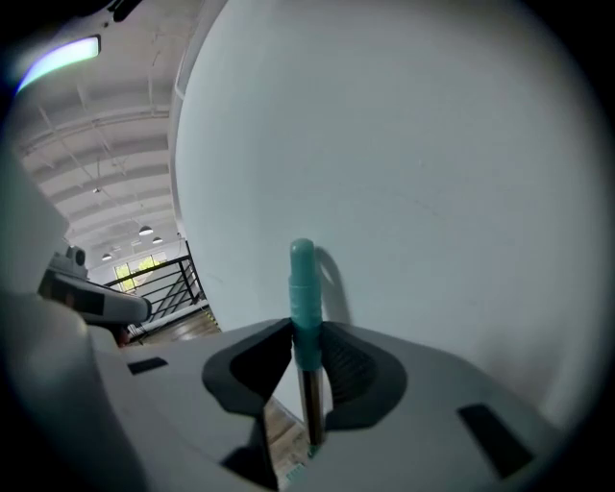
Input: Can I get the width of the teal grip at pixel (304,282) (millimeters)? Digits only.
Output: 21
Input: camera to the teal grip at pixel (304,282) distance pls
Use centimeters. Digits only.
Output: 9.7
